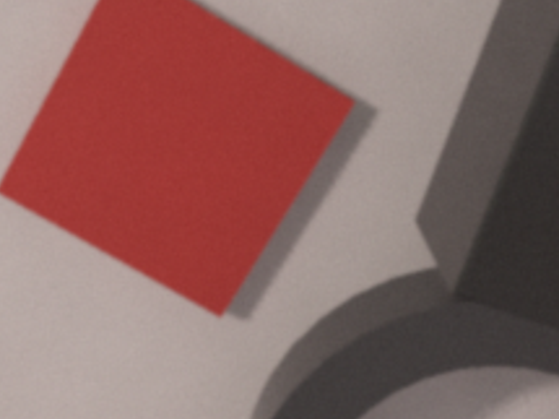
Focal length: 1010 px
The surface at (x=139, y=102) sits 21 centimetres from the camera.
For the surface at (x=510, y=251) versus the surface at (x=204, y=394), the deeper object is the surface at (x=204, y=394).
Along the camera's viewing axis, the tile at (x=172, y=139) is 21 centimetres out.
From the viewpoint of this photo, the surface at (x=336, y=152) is 21 centimetres away.
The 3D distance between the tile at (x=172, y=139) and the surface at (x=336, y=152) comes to 3 centimetres.
